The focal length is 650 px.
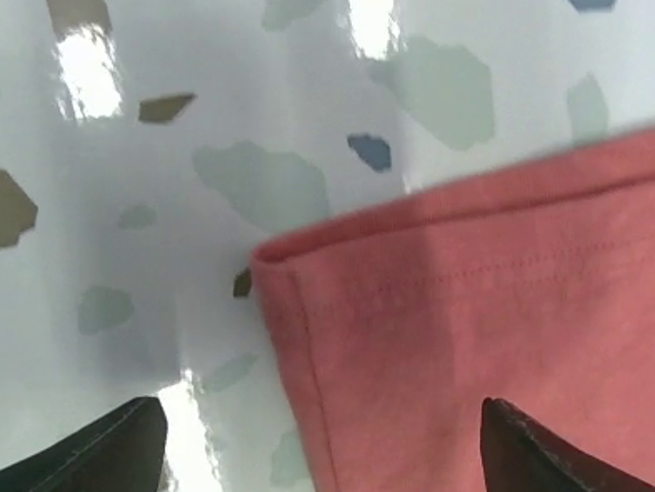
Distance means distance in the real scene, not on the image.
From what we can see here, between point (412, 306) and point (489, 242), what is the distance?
0.024m

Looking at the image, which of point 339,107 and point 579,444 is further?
point 579,444

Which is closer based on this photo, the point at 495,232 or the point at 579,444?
the point at 495,232

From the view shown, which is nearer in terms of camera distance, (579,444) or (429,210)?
(429,210)

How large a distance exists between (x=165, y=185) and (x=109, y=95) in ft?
0.071

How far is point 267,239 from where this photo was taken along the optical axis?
15.4 cm

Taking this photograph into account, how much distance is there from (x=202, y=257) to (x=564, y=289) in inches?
3.58

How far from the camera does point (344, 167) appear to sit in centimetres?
15.2

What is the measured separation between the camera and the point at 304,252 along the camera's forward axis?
15.3 centimetres

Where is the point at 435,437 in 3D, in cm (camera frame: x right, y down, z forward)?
(3.0, 5.2, 17.2)

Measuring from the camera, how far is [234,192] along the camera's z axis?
0.493ft

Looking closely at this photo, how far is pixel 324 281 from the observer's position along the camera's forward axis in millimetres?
153

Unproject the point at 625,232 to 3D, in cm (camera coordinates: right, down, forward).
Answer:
(7.5, -0.3, 16.1)

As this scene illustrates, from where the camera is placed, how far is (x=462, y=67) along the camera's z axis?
14.9 cm

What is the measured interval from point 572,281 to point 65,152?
124 millimetres

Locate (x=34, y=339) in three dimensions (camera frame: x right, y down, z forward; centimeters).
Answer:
(-6.9, 2.2, 15.4)

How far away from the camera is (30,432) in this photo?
0.160 meters

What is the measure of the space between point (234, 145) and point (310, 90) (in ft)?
0.068

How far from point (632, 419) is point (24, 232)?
16.6cm

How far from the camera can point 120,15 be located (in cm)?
13.9

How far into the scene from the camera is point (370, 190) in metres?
0.154
